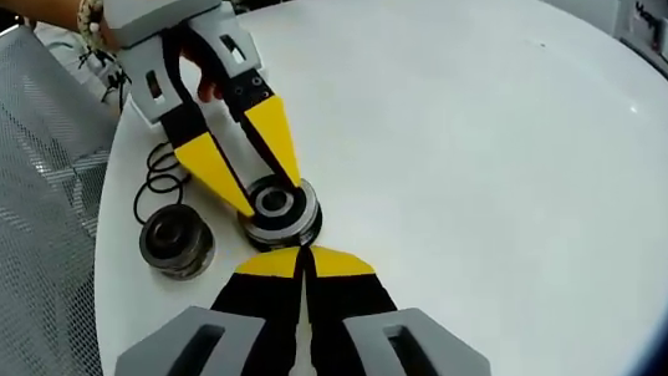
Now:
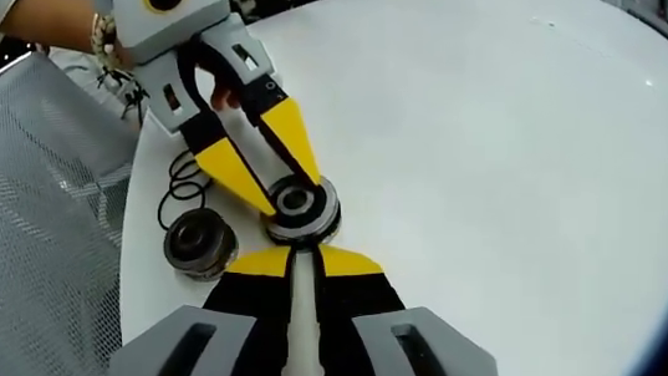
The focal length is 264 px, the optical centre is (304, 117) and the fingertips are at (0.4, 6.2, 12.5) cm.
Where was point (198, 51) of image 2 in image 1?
[185, 38]
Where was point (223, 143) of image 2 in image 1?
[204, 138]
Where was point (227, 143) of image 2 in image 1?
[208, 138]
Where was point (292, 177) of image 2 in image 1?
[273, 177]
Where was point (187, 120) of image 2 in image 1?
[168, 110]
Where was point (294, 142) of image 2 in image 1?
[276, 142]
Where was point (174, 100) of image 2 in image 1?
[157, 88]
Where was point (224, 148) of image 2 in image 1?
[205, 143]
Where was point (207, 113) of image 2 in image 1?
[189, 105]
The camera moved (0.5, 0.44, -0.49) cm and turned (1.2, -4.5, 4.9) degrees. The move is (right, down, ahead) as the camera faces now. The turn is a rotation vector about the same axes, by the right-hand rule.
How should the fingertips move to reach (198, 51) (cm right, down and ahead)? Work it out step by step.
In image 1: (185, 38)
Lens distortion: too large to triangulate
Depth by eye ≈ 16.2 cm
Right of the camera ≈ -7.1 cm
Down from the camera ≈ -4.4 cm
Offset = (right, down, depth) − fingertips = (-7.1, -4.4, 16.2) − (0.4, 6.2, 12.5) = (-7.5, -10.6, 3.7) cm
If I closed now, would that point be between the fingertips? no
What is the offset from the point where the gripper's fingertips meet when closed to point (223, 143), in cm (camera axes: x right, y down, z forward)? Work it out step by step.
In image 1: (204, 138)
Lens distortion: small
With the camera's turn undone = (204, 138) rotated by (-1.2, 4.5, -4.9) degrees = (229, 150)
Shift in y = 150 − 143 = 7 px, too small to triangulate
Depth by eye ≈ 14.0 cm
Right of the camera ≈ -4.5 cm
Down from the camera ≈ 1.5 cm
Offset = (right, down, depth) − fingertips = (-4.5, 1.5, 14.0) − (0.4, 6.2, 12.5) = (-4.9, -4.7, 1.5) cm
If I closed now, would that point be between the fingertips? no
